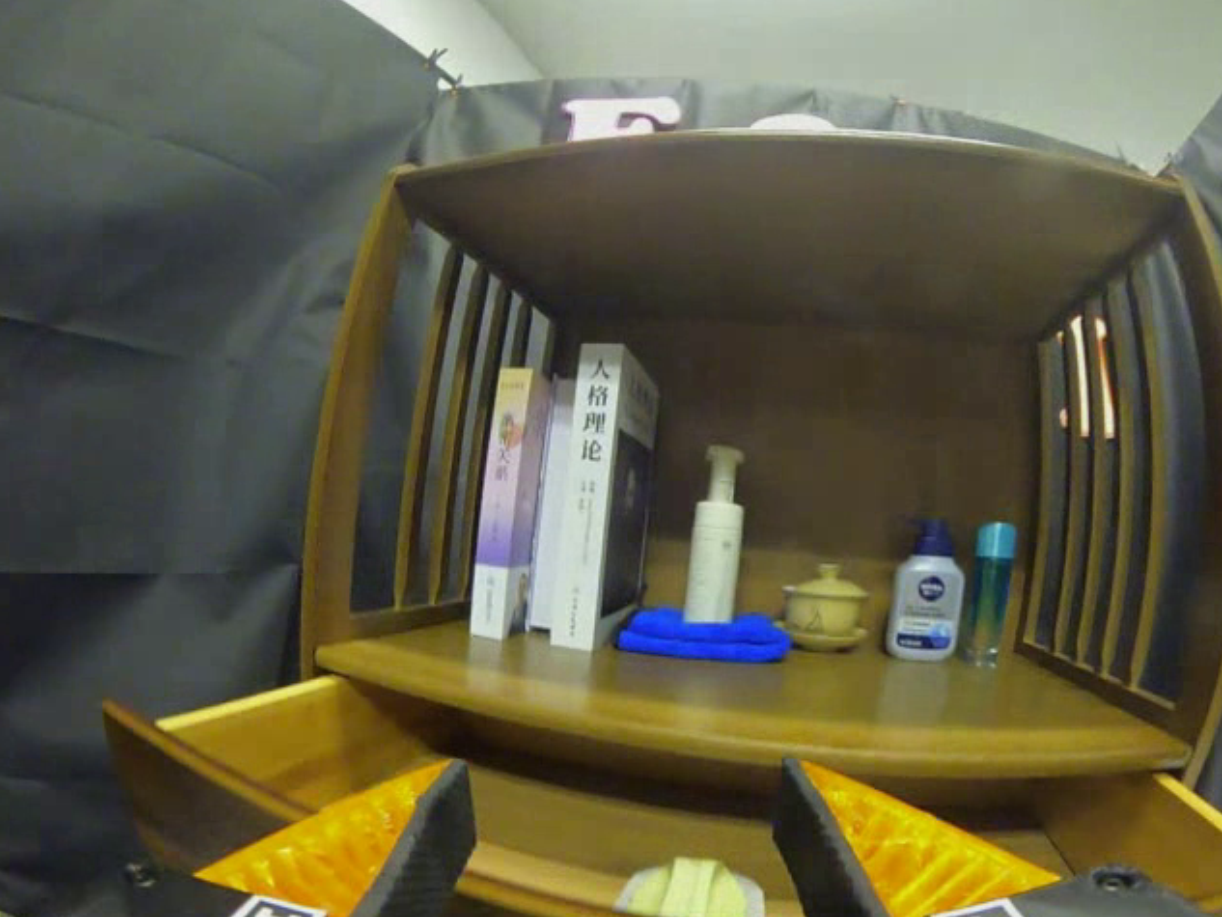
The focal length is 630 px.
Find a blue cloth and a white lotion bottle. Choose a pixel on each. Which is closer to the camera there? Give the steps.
Blue cloth: pixel (657, 634), depth ≈ 48.5 cm
White lotion bottle: pixel (717, 512), depth ≈ 54.4 cm
Depths: 48.5 < 54.4
Answer: blue cloth
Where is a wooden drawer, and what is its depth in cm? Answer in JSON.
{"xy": [228, 769], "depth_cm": 20.5}
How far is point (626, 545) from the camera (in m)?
0.549
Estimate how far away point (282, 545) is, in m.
0.841
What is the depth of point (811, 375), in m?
0.635
